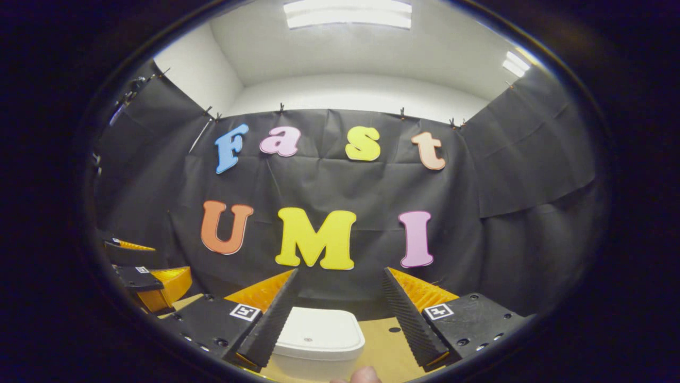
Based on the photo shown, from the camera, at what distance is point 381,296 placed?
629 mm

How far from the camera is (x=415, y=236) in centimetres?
69.2

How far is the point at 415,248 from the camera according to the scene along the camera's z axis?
67.3 cm

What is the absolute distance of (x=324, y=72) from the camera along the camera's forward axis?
1.61 m

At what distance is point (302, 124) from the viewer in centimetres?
89.9

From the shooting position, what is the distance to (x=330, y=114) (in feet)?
3.02

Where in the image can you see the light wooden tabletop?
[384,351]

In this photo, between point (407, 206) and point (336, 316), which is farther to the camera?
point (407, 206)

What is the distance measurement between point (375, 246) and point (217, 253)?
0.79m

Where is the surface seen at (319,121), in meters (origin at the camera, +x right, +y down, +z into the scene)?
(-0.138, -0.515, 0.899)

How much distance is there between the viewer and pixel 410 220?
0.72 meters

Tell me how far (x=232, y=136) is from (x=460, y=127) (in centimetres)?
155.7

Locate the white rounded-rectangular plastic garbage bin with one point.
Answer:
(313, 346)

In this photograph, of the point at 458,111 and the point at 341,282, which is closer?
the point at 341,282

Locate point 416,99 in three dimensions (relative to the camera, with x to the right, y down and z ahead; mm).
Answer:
(821, -1226, 1435)

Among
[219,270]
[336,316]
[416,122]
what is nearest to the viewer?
[336,316]

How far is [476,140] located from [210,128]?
1.88m

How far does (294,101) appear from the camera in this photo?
4.706 feet

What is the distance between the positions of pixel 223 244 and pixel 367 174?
82.8 cm
